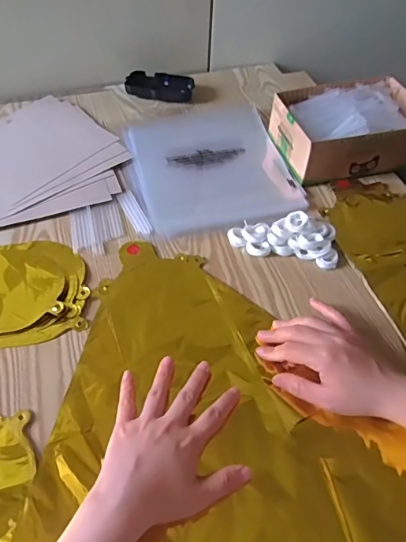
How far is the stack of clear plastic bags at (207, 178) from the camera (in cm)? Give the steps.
Endpoints: (141, 196), (283, 159)
Real span ≈ 20.8 cm
Span in the image = √((283 − 141)² + (196 − 159)²) = 147 px
Focal length ≈ 450 px
Depth = focal length × real span / span in the image = 450 × 20.8 / 147 = 63.7 cm
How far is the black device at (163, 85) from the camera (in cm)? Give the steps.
Endpoints: (124, 82), (193, 92)
Real span ≈ 11.4 cm
Span in the image = √((193 − 124)² + (92 − 82)²) = 70 px
Depth = focal length × real span / span in the image = 450 × 11.4 / 70 = 73.3 cm
